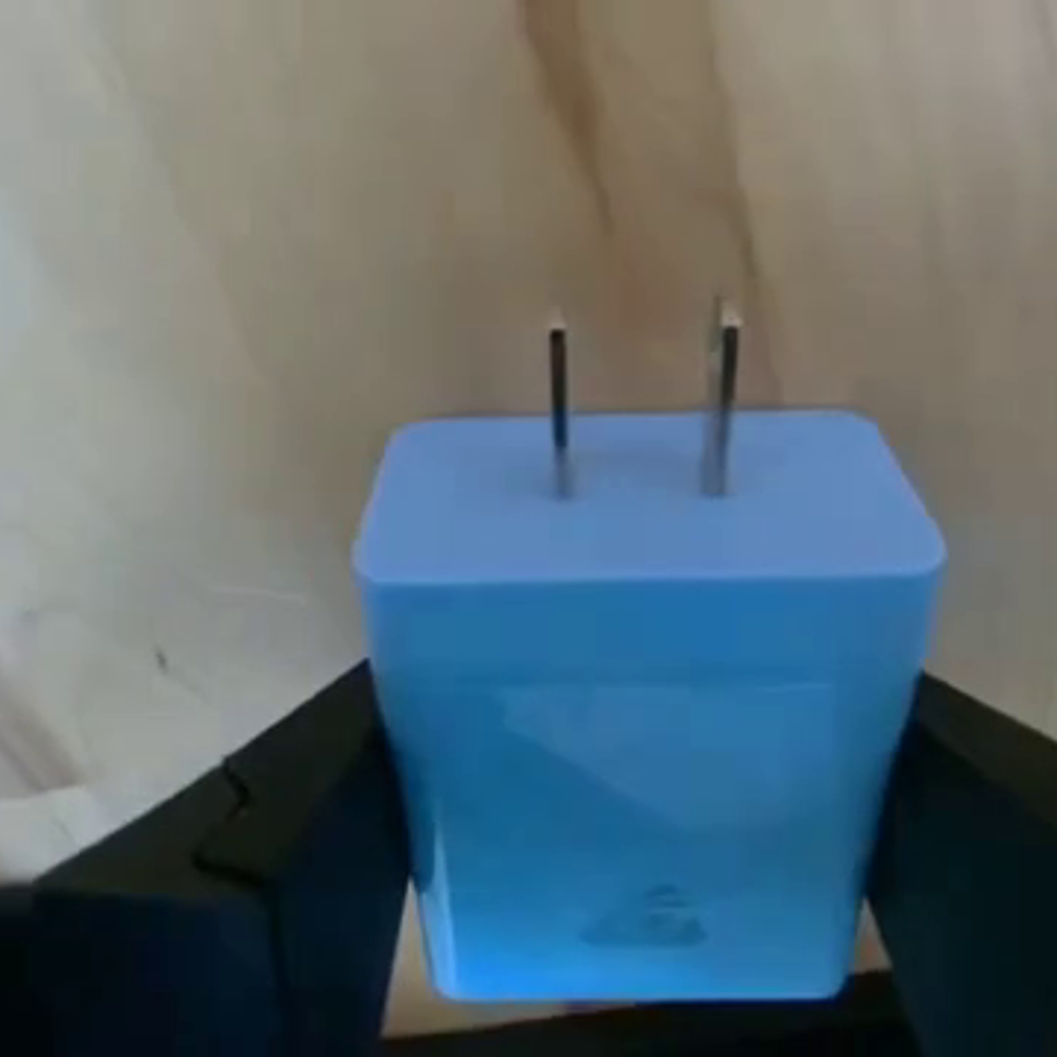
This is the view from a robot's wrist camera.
Looking at the light-blue plug block, how wide is it?
A. 137 mm
B. 44 mm
C. 78 mm
Answer: B
